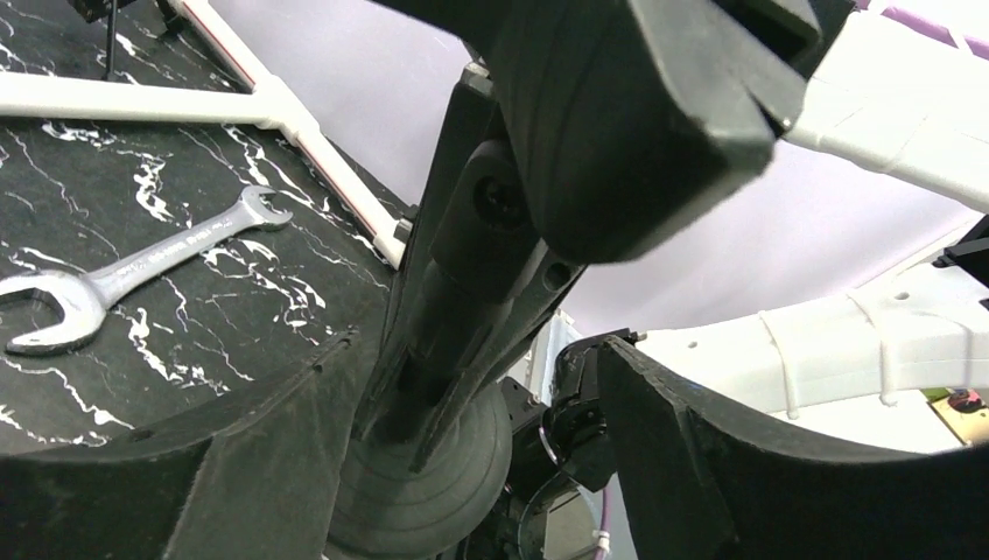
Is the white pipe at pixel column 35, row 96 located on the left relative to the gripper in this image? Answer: Yep
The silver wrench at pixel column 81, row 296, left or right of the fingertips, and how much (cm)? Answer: The lateral move that lines the hand up with the silver wrench at pixel column 81, row 296 is 22 cm to the left.
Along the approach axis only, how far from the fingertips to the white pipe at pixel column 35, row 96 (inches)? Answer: Only counting the approach direction, the white pipe at pixel column 35, row 96 is forward of the fingertip plane by 8 in.
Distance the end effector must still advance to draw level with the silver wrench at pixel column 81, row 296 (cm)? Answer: The silver wrench at pixel column 81, row 296 lies ahead of the gripper tips, along the gripper axis, by 8 cm.
